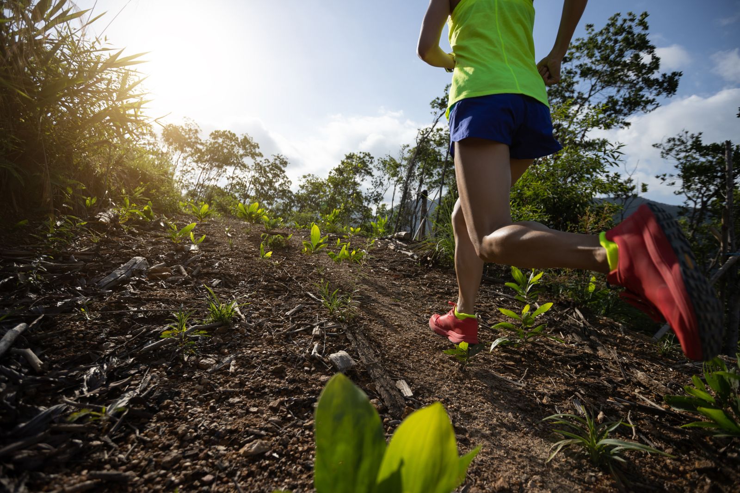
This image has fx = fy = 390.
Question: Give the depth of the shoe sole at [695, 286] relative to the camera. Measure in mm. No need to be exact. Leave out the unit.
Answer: 603

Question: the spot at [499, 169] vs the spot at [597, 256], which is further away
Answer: spot at [499, 169]

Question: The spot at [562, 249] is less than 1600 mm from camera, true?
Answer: yes

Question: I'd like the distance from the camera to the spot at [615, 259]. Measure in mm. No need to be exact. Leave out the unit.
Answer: 667

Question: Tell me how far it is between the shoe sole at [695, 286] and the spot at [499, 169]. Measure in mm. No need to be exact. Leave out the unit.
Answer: 431

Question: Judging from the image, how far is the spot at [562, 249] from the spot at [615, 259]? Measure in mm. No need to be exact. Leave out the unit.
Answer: 85

